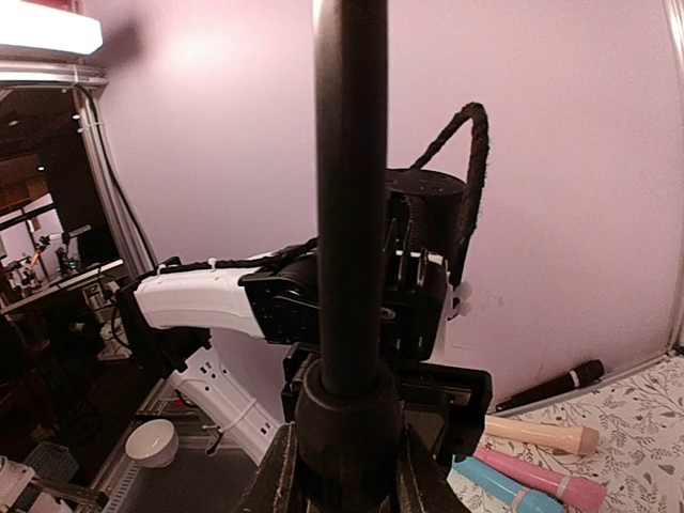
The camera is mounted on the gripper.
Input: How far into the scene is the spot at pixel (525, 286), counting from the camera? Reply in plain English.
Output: The depth is 55.4 centimeters.
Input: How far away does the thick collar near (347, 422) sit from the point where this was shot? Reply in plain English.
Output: 6.4 centimeters or so.
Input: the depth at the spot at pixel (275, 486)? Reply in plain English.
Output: Depth: 6.5 centimeters.
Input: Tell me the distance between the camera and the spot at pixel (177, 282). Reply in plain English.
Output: 31.6 centimeters or so.
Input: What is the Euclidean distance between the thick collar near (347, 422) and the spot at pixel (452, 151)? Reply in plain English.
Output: Close to 48.1 centimeters.
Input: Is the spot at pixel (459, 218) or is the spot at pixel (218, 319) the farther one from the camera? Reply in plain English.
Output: The spot at pixel (218, 319).
